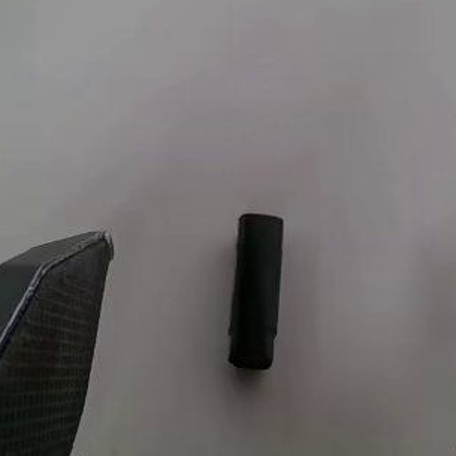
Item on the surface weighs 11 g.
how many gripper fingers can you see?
One gripper finger is visible.
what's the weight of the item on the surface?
11 g
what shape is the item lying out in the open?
a straight, elongated bar with rounded corners
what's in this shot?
A small black elongated object lies on a plain pale grey surface, with a dark textured gripper finger coming in from the left.
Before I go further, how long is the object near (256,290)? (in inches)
1.4 in.
